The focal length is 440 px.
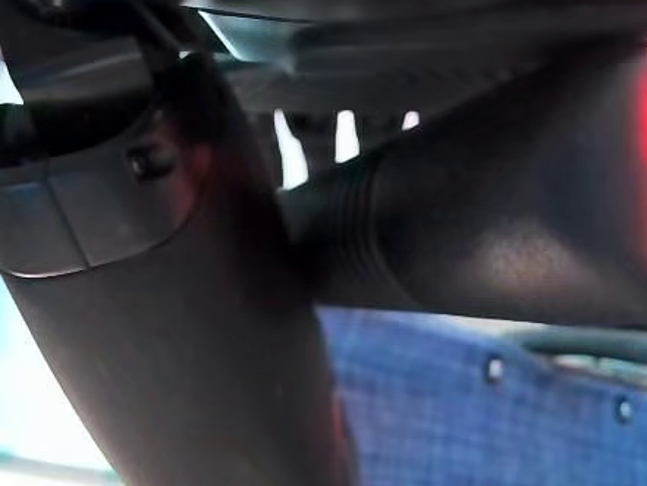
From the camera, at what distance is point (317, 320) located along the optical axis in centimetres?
7.7

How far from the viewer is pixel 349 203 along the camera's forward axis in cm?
6.9

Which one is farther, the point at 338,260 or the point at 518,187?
the point at 338,260

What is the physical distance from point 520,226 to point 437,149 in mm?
16

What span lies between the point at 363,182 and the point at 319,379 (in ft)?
0.112

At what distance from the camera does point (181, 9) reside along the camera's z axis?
5.8cm

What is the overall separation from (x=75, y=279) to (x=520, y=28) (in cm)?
6.2

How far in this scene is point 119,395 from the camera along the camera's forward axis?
6.3 cm

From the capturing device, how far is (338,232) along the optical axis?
70 millimetres

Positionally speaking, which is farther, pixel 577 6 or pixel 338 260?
pixel 338 260

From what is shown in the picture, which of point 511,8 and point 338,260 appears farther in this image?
point 338,260

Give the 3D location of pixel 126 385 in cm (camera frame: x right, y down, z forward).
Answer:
(-2.7, 2.0, 6.2)

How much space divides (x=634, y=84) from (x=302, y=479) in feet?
0.237

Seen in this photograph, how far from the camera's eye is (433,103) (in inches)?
2.93

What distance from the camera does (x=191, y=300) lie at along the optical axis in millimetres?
58

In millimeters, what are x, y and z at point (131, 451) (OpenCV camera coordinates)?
(-29, 31, 67)

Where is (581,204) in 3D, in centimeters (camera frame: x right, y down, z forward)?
(2.7, -0.4, 4.7)

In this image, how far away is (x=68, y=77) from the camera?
53 millimetres

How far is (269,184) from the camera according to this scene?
69 millimetres
